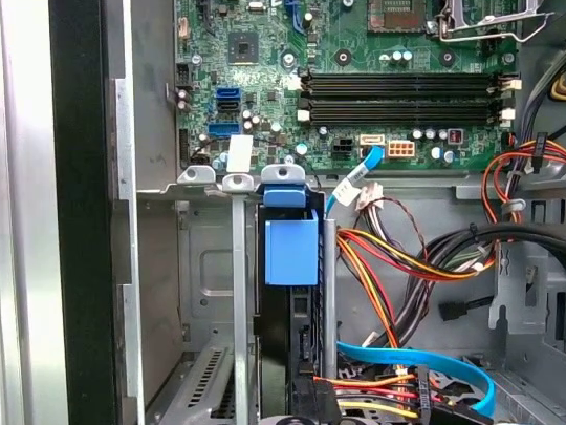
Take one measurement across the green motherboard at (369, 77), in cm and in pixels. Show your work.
Actual span ≈ 22.9 cm
Endpoints: (176, 77), (496, 77)
Span in the image = 496 - 176 = 320 px
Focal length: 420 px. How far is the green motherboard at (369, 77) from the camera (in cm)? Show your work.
Depth = focal length × actual span / span in the image = 420 × 22.9 / 320 = 30.1 cm
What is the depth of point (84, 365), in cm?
15.6
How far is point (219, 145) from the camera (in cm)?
30.5
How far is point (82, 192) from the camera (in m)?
0.15
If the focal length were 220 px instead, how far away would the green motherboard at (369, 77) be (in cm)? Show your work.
Depth = focal length × actual span / span in the image = 220 × 22.9 / 320 = 15.7 cm
